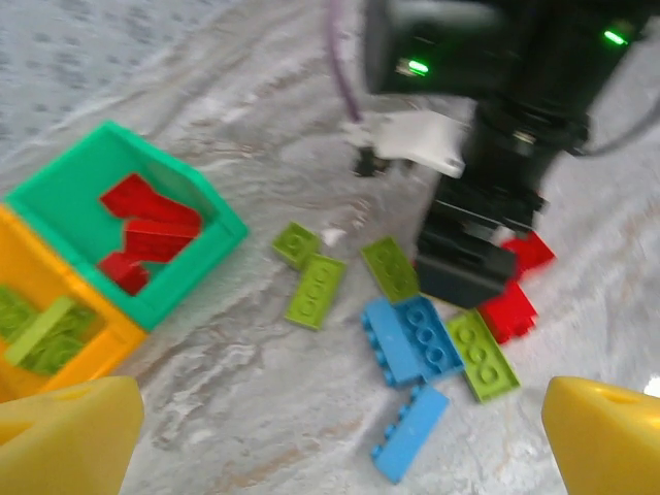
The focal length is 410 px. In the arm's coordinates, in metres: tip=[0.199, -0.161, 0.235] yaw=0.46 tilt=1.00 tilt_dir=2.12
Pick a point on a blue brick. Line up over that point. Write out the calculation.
Blue brick: at (411, 434)
Where the gripper would land: (384, 460)
Error right in the picture: about 0.019 m
Error up in the picture: about 0.015 m
Picture right, in the arm's axes = (cos(yaw), sin(yaw)) = (cos(0.46), sin(0.46)) = (0.896, 0.444)
Picture up, in the arm's axes = (-sin(yaw), cos(yaw)) = (-0.444, 0.896)
Move = error right * picture right + error up * picture up = 0.019 * (0.896, 0.444) + 0.015 * (-0.444, 0.896) = (0.010, 0.022) m
Target = tip + move = (0.199, -0.161) + (0.010, 0.022) = (0.209, -0.139) m
Distance to move = sqrt(0.010^2 + 0.022^2) = 0.024 m
Lined up to begin with (within 0.02 m)? 0.024 >= 0.02, so no
